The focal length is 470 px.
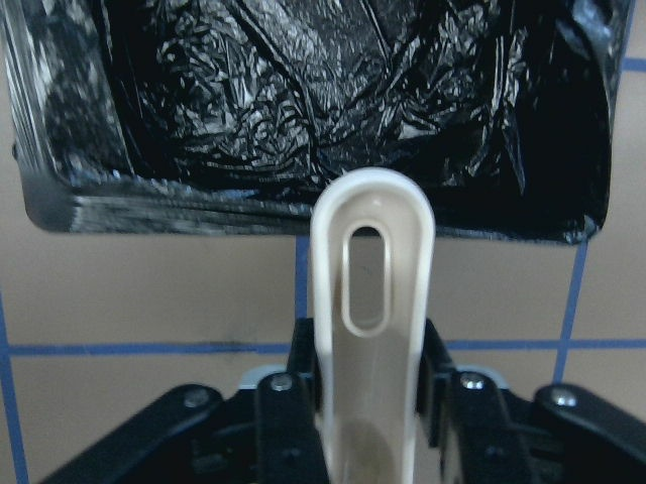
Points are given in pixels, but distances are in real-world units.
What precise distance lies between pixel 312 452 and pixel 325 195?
71mm

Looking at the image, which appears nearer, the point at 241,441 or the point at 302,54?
the point at 241,441

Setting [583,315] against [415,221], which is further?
[583,315]

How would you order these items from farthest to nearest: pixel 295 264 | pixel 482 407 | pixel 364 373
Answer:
pixel 295 264 → pixel 364 373 → pixel 482 407

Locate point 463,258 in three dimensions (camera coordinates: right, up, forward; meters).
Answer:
(0.112, -0.015, 0.384)

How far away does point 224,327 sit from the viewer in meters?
0.38

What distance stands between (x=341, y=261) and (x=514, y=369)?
0.32 m

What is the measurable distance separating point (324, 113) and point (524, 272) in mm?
215

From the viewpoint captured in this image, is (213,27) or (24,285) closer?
(213,27)

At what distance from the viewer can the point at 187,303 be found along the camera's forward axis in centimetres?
36.6

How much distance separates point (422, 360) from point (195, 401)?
0.223 ft

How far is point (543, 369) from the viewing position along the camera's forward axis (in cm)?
41.9

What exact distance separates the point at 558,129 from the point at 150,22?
0.29 meters

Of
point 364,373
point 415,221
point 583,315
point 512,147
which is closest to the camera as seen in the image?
point 415,221

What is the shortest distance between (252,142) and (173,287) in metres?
0.13

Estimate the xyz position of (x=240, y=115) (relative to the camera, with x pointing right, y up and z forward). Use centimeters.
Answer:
(-6.1, 8.8, 32.9)

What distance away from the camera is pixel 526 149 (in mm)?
339

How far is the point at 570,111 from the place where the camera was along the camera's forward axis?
328mm

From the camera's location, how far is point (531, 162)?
1.117 feet

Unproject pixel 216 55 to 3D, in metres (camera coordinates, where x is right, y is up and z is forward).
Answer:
(-0.076, 0.127, 0.319)

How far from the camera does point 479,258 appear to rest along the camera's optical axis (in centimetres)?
38.6

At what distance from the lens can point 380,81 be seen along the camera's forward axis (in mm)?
335

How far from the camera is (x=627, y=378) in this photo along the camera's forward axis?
0.43 meters
